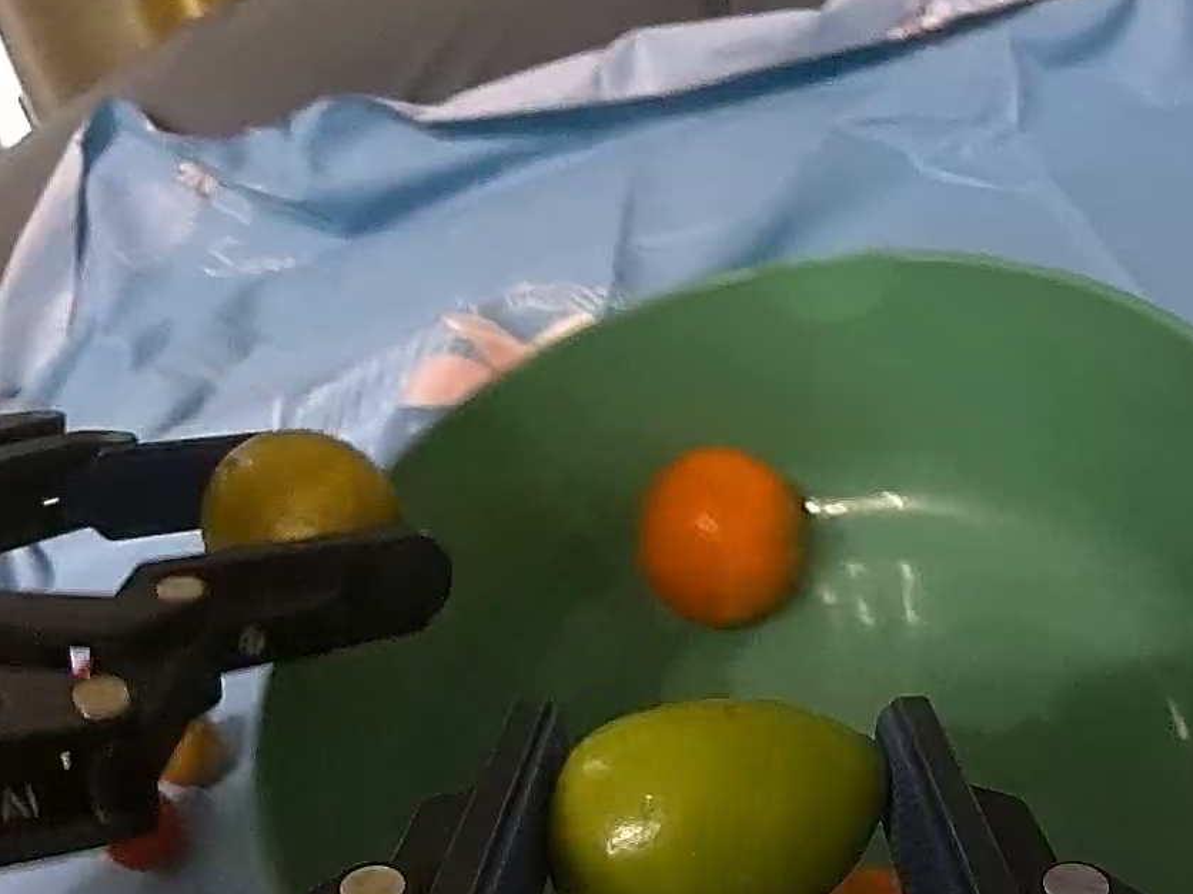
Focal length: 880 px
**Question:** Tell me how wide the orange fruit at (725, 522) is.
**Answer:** 4.2 cm

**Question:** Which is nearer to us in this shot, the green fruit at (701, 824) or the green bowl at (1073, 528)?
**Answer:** the green fruit

